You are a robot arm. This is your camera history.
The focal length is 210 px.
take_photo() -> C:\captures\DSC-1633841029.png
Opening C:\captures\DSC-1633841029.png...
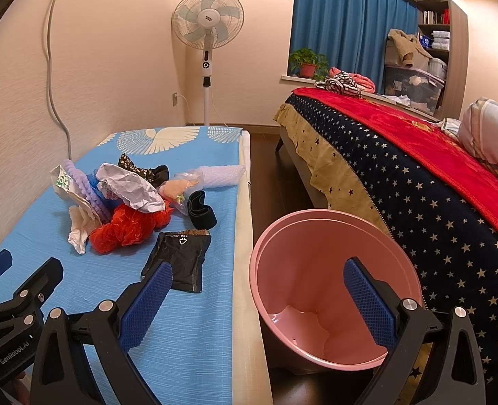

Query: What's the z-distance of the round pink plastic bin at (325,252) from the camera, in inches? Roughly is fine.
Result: About 14 inches.
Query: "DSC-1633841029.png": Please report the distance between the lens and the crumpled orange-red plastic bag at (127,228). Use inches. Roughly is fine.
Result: About 8 inches from the camera.
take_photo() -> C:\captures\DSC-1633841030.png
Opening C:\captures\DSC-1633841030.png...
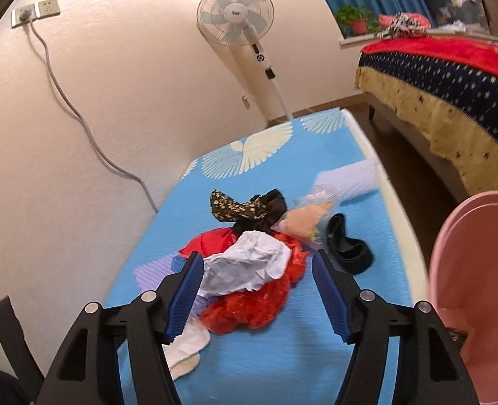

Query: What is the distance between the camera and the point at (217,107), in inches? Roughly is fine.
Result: That's 35 inches.
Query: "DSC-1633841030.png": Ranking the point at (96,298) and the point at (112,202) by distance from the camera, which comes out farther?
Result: I'd go with the point at (112,202).
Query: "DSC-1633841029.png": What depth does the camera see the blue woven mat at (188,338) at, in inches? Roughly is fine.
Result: Its depth is about 6 inches.
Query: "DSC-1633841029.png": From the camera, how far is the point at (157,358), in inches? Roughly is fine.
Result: 5 inches.
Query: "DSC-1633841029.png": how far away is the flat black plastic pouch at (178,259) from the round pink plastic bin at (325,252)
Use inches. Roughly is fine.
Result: Approximately 10 inches.
